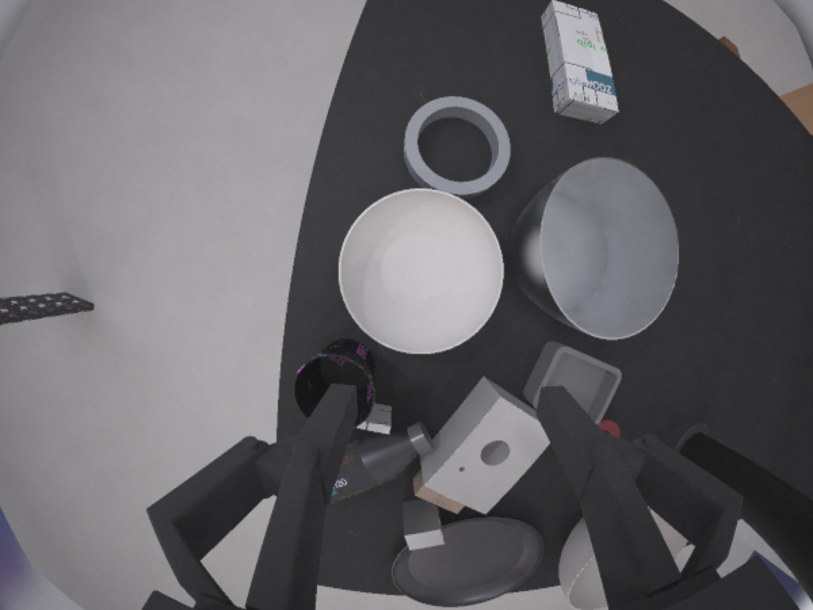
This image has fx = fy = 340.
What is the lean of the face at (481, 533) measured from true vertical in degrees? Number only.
90

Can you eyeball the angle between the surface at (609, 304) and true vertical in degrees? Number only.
9

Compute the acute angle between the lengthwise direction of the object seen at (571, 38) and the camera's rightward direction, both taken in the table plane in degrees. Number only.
89

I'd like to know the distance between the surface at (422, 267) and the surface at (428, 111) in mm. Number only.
146

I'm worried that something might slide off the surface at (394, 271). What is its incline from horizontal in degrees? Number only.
0

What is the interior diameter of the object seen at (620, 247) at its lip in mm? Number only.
139

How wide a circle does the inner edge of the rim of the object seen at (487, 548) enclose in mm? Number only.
193

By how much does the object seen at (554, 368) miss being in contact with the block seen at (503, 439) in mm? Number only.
4

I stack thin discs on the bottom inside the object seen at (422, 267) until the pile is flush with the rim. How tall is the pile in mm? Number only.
39

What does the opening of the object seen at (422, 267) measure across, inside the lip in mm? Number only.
132

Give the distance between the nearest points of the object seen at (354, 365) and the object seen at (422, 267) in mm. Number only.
17

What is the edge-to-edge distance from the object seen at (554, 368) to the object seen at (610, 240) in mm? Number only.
27

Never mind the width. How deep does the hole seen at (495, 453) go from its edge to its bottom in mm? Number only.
36

